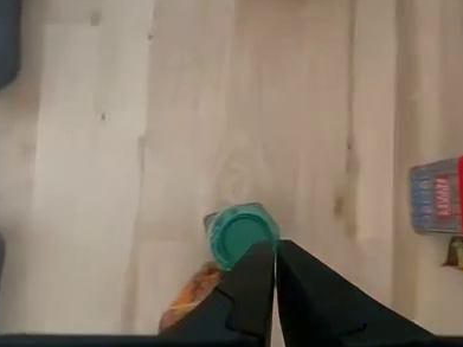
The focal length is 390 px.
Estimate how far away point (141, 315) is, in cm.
33.5
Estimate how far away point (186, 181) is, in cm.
34.4
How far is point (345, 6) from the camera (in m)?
0.369
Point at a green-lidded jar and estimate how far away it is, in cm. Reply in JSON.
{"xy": [240, 226], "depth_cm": 24.1}
